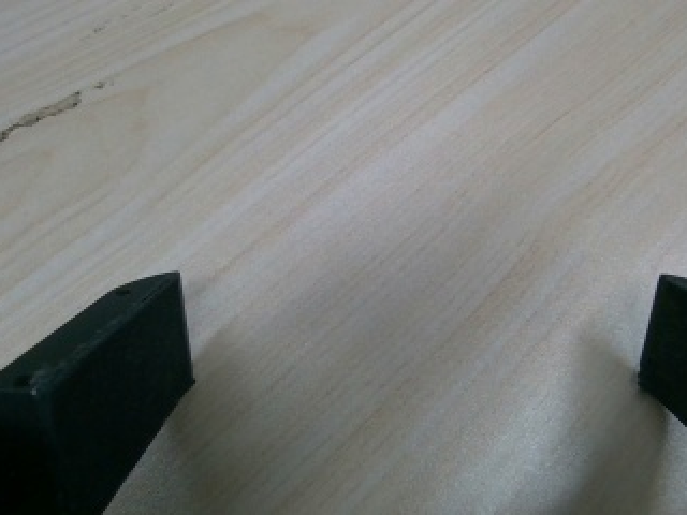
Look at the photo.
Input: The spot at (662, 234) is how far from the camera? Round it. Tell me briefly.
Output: The camera is separated from the spot at (662, 234) by 11 cm.
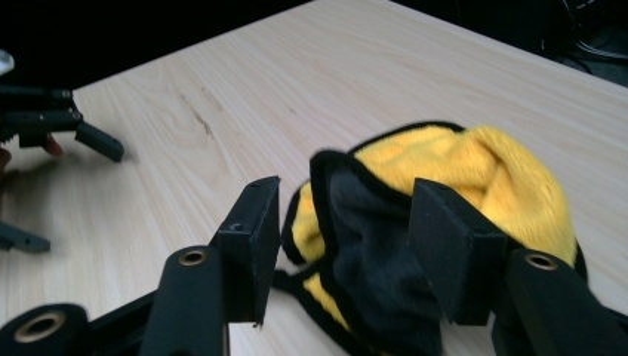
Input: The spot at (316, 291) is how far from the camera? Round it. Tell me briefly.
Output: The camera is separated from the spot at (316, 291) by 19 cm.
